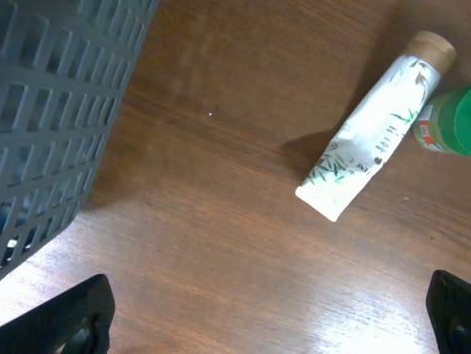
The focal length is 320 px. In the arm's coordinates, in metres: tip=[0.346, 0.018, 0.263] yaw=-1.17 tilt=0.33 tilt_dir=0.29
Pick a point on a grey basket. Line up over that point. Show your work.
Grey basket: pixel (48, 52)
Where the gripper would land: (262, 177)
Gap right in the image ≈ -0.123 m
Gap up in the image ≈ 0.092 m
Image right, in the arm's axes = (cos(yaw), sin(yaw)) = (cos(-1.17), sin(-1.17)) = (0.390, -0.921)
Image up, in the arm's axes = (-sin(yaw), cos(yaw)) = (0.921, 0.390)
Move = gap right * image right + gap up * image up = -0.123 * (0.390, -0.921) + 0.092 * (0.921, 0.390) = (0.037, 0.149) m
Target = tip + move = (0.346, 0.018) + (0.037, 0.149) = (0.383, 0.167) m
Distance to move = sqrt(0.037^2 + 0.149^2) = 0.154 m
Already lined up (within 0.02 m)? 0.154 >= 0.02, so no
